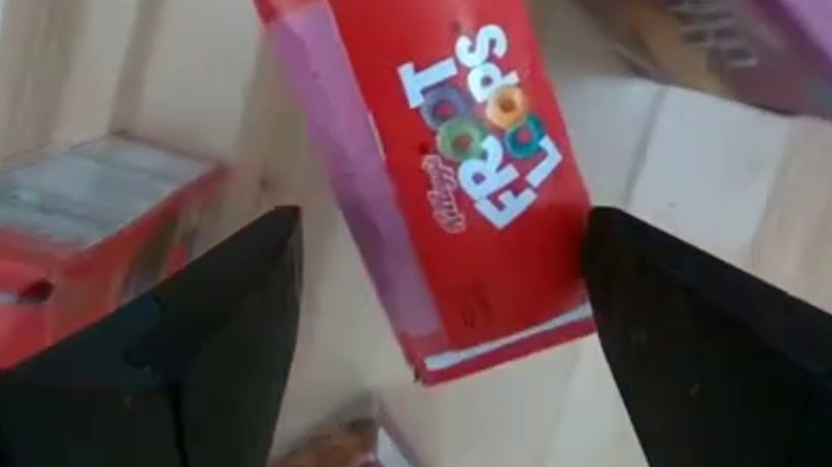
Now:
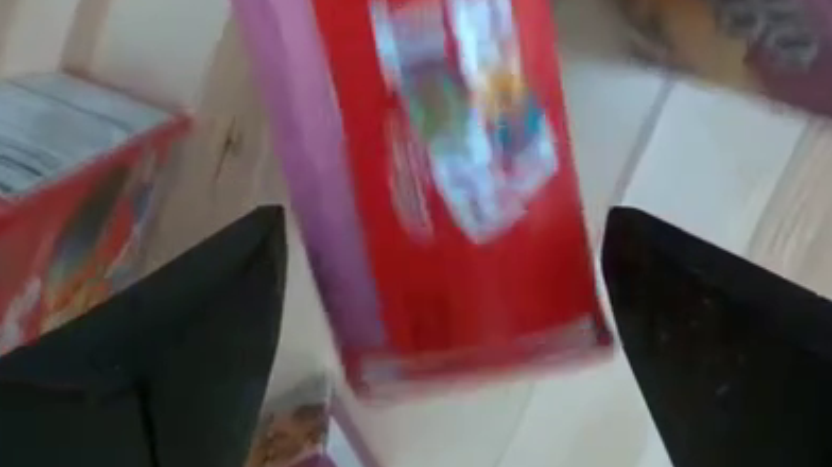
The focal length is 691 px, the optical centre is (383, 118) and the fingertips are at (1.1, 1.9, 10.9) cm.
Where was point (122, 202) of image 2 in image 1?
[175, 245]
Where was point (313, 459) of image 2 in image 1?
[366, 466]
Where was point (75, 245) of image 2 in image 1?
[139, 283]
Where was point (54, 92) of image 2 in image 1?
[108, 156]
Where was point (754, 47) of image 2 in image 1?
[711, 59]
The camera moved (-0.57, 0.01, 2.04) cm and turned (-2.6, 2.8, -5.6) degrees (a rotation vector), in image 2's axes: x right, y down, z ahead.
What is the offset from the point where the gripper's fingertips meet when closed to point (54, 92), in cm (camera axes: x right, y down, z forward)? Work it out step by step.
In image 1: (108, 156)
Lens distortion: small, but the parallax is too slight for a reliable depth
Estimated depth ≈ 18.3 cm
Right of the camera = (x - centre x) × depth / focal length = (54 - 383) × 18.3 / 691 = -8.7 cm
Down from the camera = (y - centre y) × depth / focal length = (92 - 118) × 18.3 / 691 = -0.7 cm
From the fingertips = (right, down, depth) - fingertips = (-8.7, -0.7, 18.3) - (1.1, 1.9, 10.9) = (-9.8, -2.6, 7.4) cm
Between the fingers? no
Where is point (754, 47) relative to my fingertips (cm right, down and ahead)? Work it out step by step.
In image 1: (711, 59)
Lens distortion: small
Corrected for the turn = (711, 59) rotated by (2.6, -2.8, 5.6) degrees = (677, 59)
Parallax in x = 677 - 754 = -77 px
Pixels from centre = 677 - 383 = 294 px
Depth = (focal length × move right - pixels from centre × move ahead) / parallax = (691 × (-0.57) - 294 × 2.04) / (-77) = (-393.87 - 599.76) / (-77) = -993.63 / (-77) = 12.9 cm
Right of the camera = (x - centre x) × depth / focal length = (754 - 383) × 12.9 / 691 = 6.9 cm
Down from the camera = (y - centre y) × depth / focal length = (47 - 118) × 12.9 / 691 = -1.3 cm
From the fingertips = (right, down, depth) - fingertips = (6.9, -1.3, 12.9) - (1.1, 1.9, 10.9) = (5.8, -3.2, 2.0) cm
Between the fingers? no
